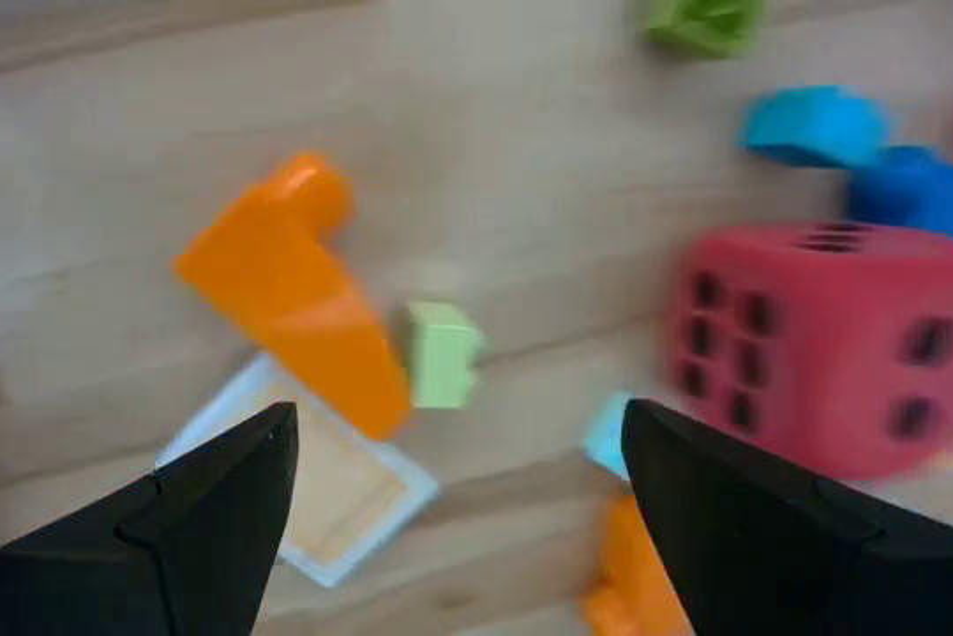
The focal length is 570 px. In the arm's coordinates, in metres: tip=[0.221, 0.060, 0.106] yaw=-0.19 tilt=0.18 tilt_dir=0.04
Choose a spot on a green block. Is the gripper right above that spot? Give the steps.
Green block: pixel (705, 27)
Where the gripper would land: (386, 278)
Offset right in the picture ≈ 0.111 m
Offset up in the picture ≈ 0.090 m
Picture right, in the arm's axes = (cos(yaw), sin(yaw)) = (cos(-0.19), sin(-0.19)) = (0.982, -0.189)
Picture up, in the arm's axes = (-sin(yaw), cos(yaw)) = (0.189, 0.982)
Move = offset right × picture right + offset up × picture up = 0.111 × (0.982, -0.189) + 0.090 × (0.189, 0.982) = (0.126, 0.067) m
Target = tip + move = (0.221, 0.060) + (0.126, 0.067) = (0.347, 0.127) m
Length of the move = √(0.126² + 0.067²) = 0.143 m
Lined up (within 0.02 m)? 0.143 ≥ 0.02, so no
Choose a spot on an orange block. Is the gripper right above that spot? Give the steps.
Orange block: pixel (258, 264)
Where the gripper would land: (386, 278)
Offset right in the picture ≈ -0.044 m
Offset up in the picture ≈ 0.014 m
Picture right, in the arm's axes = (cos(yaw), sin(yaw)) = (cos(-0.19), sin(-0.19)) = (0.982, -0.189)
Picture up, in the arm's axes = (-sin(yaw), cos(yaw)) = (0.189, 0.982)
Move = offset right × picture right + offset up × picture up = -0.044 × (0.982, -0.189) + 0.014 × (0.189, 0.982) = (-0.041, 0.022) m
Target = tip + move = (0.221, 0.060) + (-0.041, 0.022) = (0.180, 0.082) m
Length of the move = √((-0.041)² + 0.022²) = 0.047 m
Lined up (within 0.02 m)? 0.047 ≥ 0.02, so no
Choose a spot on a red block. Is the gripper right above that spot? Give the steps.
Red block: pixel (823, 320)
Where the gripper would land: (386, 278)
Offset right in the picture ≈ 0.129 m
Offset up in the picture ≈ -0.002 m
Picture right, in the arm's axes = (cos(yaw), sin(yaw)) = (cos(-0.19), sin(-0.19)) = (0.982, -0.189)
Picture up, in the arm's axes = (-sin(yaw), cos(yaw)) = (0.189, 0.982)
Move = offset right × picture right + offset up × picture up = 0.129 × (0.982, -0.189) + (-0.002) × (0.189, 0.982) = (0.126, -0.026) m
Target = tip + move = (0.221, 0.060) + (0.126, -0.026) = (0.347, 0.034) m
Length of the move = √(0.126² + (-0.026)²) = 0.129 m
Lined up (within 0.02 m)? 0.129 ≥ 0.02, so no
